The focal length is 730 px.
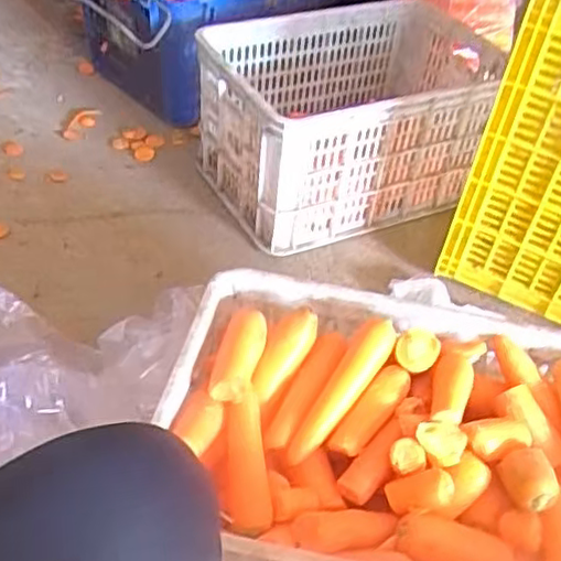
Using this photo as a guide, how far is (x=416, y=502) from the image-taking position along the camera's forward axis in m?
0.696

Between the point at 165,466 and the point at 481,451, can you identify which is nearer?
the point at 165,466

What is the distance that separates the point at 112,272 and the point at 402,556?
29.87 inches

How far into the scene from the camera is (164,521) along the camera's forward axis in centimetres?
41.4

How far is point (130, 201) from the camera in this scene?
1415 mm

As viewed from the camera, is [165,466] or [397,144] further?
[397,144]

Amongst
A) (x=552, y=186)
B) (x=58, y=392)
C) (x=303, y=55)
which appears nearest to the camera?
(x=58, y=392)

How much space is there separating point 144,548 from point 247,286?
48.5 cm

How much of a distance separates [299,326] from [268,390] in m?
0.079

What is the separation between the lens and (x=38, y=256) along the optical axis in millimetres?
1271

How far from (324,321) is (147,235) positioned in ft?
1.889

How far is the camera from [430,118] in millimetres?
1304

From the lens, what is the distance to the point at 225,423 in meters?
0.753

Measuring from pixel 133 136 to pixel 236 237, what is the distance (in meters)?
0.377

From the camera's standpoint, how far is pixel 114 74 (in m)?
1.676

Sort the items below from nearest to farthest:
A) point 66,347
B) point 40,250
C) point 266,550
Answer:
point 266,550 → point 66,347 → point 40,250

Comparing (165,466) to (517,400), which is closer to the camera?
(165,466)

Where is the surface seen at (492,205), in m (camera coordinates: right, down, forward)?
(0.338, -0.118, 1.179)

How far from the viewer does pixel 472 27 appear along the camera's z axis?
1.568 metres

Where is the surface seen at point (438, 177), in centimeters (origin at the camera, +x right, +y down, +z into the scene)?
(30.2, -19.5, 142.2)

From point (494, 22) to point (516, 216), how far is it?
590mm

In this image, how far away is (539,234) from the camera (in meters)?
1.174

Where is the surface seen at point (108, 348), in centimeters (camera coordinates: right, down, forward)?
(-23.8, 9.5, 100.0)
